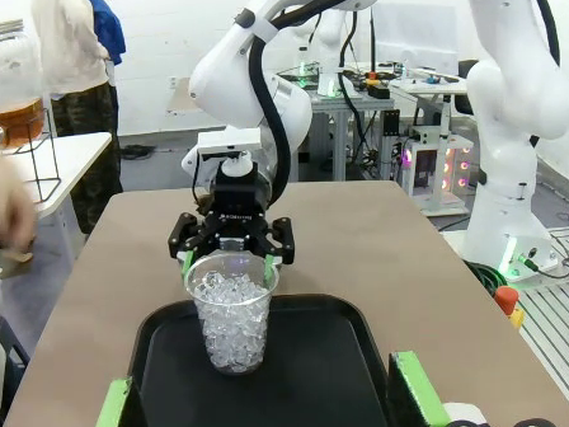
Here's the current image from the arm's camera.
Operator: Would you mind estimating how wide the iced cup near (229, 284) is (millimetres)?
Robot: 70 millimetres or so.
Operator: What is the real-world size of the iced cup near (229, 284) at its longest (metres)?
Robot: 0.121 metres.
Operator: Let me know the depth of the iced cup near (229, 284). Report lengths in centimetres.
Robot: The depth is 45.5 centimetres.
